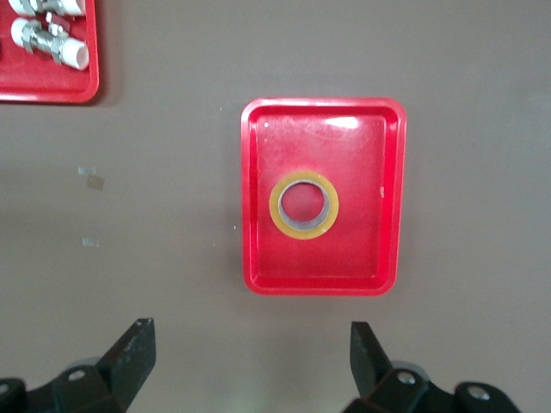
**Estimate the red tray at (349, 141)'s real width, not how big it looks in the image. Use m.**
0.260 m

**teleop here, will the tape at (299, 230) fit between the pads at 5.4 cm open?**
no

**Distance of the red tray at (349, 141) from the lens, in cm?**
56.0 cm

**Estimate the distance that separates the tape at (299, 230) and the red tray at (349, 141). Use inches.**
6.8 in

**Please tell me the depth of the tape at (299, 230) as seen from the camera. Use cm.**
54.3 cm

